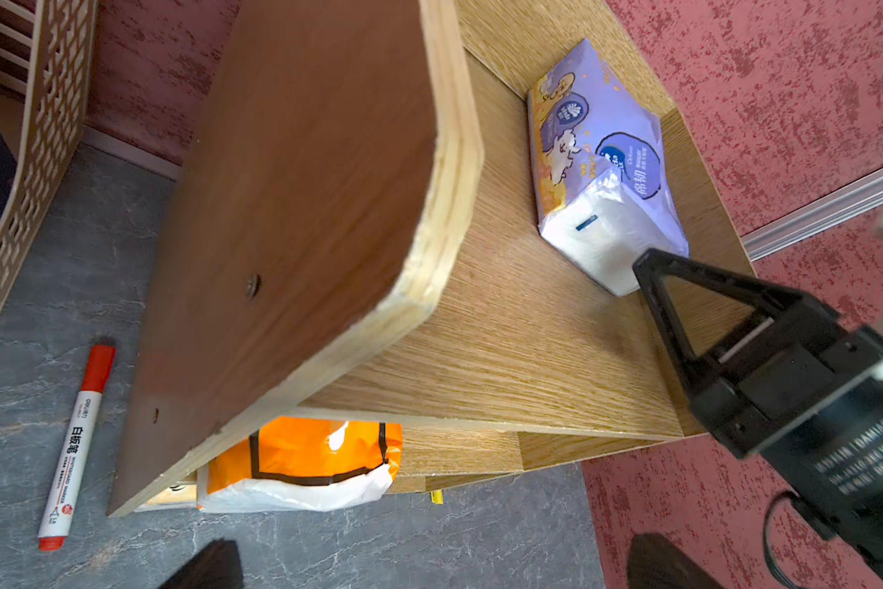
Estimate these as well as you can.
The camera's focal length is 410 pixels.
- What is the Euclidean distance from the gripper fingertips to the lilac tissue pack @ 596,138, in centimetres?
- The lilac tissue pack @ 596,138 is 24.7 cm away.
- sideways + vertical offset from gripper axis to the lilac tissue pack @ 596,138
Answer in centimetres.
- Move the gripper 10.0 cm to the right and 6.9 cm up.
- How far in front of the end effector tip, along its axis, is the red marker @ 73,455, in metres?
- 0.172 m along the approach axis.
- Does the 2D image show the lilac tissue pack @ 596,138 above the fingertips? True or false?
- True.
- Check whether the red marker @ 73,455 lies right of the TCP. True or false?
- False.
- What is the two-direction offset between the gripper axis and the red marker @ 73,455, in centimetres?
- To line the gripper up with the red marker @ 73,455 in its own frame, it should move 27.4 cm to the left and 13.4 cm down.
